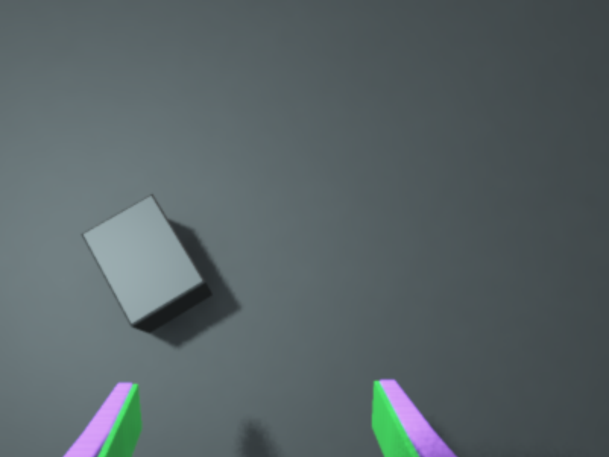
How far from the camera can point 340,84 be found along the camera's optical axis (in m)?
0.234

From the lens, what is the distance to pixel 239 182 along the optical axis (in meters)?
0.212

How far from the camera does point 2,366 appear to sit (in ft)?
0.573

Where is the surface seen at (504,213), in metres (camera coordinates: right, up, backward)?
(0.089, 0.006, -0.221)

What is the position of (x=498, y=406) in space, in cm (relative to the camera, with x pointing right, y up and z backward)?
(7.8, -7.3, -19.3)

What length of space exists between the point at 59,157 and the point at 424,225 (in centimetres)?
17.6

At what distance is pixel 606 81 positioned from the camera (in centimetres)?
24.9

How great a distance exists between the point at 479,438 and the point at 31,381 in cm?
18.7

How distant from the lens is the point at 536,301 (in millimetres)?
209

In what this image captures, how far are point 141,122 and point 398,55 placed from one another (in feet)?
0.441

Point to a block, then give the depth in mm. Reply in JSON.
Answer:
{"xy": [146, 266], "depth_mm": 165}

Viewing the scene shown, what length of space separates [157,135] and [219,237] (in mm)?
61

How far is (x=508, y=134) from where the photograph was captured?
0.234 m

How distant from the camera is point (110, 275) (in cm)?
16.2

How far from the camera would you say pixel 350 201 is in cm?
21.5
